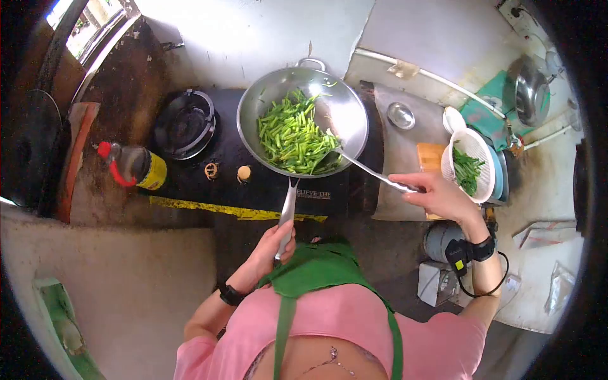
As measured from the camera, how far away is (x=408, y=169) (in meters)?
0.553

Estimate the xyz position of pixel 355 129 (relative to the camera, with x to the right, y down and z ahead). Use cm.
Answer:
(17.9, -16.3, 50.5)

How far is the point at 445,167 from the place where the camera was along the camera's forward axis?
0.498 m

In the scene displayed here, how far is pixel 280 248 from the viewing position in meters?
0.390

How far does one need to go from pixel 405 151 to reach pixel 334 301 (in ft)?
1.780

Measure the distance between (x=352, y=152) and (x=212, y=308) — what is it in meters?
0.498

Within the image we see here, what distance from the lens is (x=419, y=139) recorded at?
1.844ft

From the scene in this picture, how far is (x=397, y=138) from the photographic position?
1.861 feet

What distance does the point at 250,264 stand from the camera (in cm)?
34.8

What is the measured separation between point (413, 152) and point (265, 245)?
556 mm

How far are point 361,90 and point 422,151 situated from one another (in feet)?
1.047

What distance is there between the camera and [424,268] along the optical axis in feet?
3.839

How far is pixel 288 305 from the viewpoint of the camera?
22.3 centimetres

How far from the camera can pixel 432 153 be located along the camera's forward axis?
1.861 feet

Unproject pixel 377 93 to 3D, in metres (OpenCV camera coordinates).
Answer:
(0.321, -0.354, 0.617)

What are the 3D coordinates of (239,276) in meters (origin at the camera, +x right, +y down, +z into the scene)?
(-0.101, 0.171, 0.342)
